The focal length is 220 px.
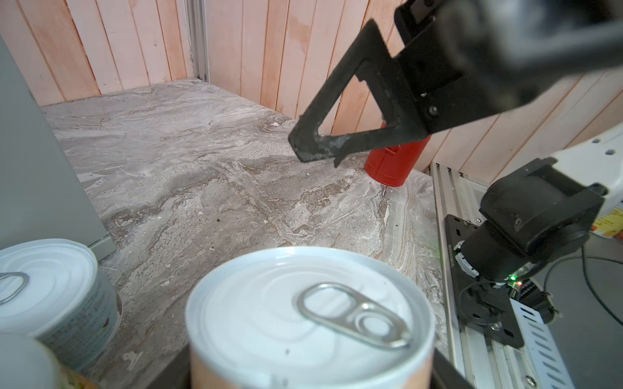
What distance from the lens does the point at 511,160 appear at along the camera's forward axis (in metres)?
0.51

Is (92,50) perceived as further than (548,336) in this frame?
Yes

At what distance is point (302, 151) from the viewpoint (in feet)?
0.36

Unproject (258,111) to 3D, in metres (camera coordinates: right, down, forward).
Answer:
(-0.123, -0.215, 0.566)

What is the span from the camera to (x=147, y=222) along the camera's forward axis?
0.26m

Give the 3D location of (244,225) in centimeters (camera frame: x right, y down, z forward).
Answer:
(-8.1, 3.1, 29.2)

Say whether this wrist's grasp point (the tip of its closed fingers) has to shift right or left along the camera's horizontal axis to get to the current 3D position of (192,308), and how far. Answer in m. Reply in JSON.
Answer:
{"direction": "left", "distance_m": 0.033}

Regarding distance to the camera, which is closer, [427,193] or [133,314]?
[133,314]

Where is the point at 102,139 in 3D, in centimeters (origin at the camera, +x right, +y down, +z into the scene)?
(-33.1, -9.3, 35.6)

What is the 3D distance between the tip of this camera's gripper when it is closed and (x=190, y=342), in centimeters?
5.0

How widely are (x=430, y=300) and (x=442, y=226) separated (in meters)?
0.16

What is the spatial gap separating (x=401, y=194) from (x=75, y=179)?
45.7 cm

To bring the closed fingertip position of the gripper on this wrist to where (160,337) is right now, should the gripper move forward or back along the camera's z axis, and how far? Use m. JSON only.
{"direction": "forward", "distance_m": 0.093}

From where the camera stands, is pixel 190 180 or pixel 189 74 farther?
pixel 189 74

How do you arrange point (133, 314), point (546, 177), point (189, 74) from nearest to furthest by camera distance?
point (133, 314), point (546, 177), point (189, 74)

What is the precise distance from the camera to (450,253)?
32.9cm

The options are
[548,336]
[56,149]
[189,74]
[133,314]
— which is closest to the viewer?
[56,149]

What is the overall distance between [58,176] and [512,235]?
428mm

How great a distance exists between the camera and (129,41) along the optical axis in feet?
1.65

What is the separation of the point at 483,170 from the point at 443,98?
574 millimetres

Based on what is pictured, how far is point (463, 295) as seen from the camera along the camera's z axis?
27.3 cm

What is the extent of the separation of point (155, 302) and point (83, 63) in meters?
0.53

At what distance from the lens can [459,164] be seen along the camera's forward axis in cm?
55.9

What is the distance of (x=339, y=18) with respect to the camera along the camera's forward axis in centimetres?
50.4

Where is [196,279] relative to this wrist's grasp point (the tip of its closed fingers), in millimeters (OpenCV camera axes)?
(-113, 27, 134)

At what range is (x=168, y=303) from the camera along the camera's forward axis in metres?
0.21
